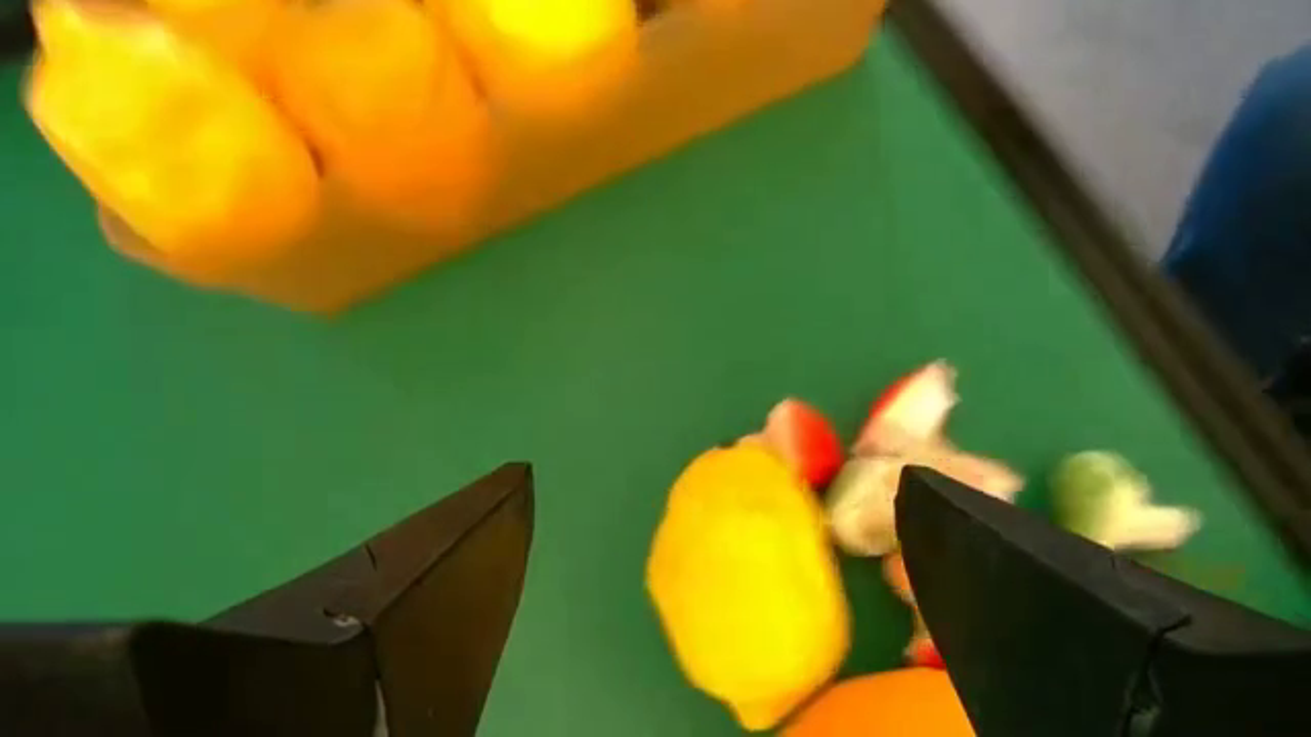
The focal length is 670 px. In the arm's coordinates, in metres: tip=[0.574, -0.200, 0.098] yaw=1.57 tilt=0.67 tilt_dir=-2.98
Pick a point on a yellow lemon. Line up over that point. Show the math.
Yellow lemon: at (748, 584)
Going straight down, the gripper lands at: (732, 522)
Error right in the image ≈ 0.004 m
Error up in the image ≈ -0.015 m
Image right, in the arm's axes = (cos(yaw), sin(yaw)) = (cos(1.57), sin(1.57)) = (0.001, 1.000)
Image up, in the arm's axes = (-sin(yaw), cos(yaw)) = (-1.000, 0.001)
Move = error right × image right + error up × image up = 0.004 × (0.001, 1.000) + (-0.015) × (-1.000, 0.001) = (0.015, 0.004) m
New position = tip + move = (0.574, -0.200) + (0.015, 0.004) = (0.589, -0.196) m
Length of the move = √(0.015² + 0.004²) = 0.016 m
Lined up already (within 0.02 m)? 0.016 < 0.02, so yes
